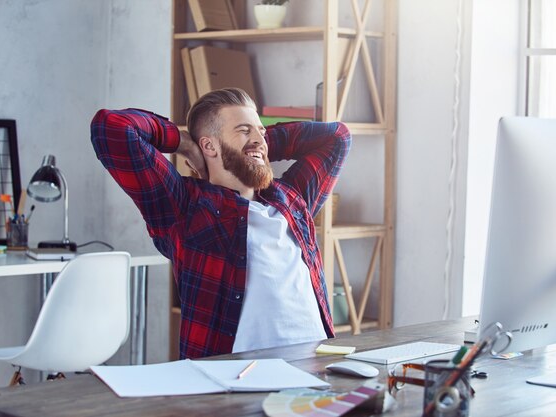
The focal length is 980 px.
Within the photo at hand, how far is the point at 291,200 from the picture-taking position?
2.66 m

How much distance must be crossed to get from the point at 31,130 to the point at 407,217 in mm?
1741

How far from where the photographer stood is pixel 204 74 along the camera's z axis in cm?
397

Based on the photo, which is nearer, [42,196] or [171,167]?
[171,167]

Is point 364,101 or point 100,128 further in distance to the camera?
point 364,101

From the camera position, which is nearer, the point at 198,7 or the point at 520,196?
the point at 520,196

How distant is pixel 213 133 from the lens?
265 centimetres

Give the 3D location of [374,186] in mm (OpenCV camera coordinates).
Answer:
(382, -87, 3881)

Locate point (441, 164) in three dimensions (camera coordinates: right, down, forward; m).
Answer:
(0.61, -0.16, 3.67)

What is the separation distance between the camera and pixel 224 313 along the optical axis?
2404mm

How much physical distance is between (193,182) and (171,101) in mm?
1533

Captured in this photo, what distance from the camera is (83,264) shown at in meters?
3.34

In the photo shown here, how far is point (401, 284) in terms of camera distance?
3814 mm

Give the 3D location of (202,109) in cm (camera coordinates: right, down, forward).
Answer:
(-21, -27, 269)

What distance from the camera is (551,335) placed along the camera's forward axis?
1.79 metres

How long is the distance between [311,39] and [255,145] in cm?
147

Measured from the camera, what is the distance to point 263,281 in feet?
7.92

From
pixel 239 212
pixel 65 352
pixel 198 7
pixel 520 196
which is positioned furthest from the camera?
pixel 198 7

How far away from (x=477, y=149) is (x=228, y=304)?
1.55 meters

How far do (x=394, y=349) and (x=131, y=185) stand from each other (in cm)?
82

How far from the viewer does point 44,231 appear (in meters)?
4.47

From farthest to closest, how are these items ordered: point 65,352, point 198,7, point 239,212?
1. point 198,7
2. point 65,352
3. point 239,212

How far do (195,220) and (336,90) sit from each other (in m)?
1.30
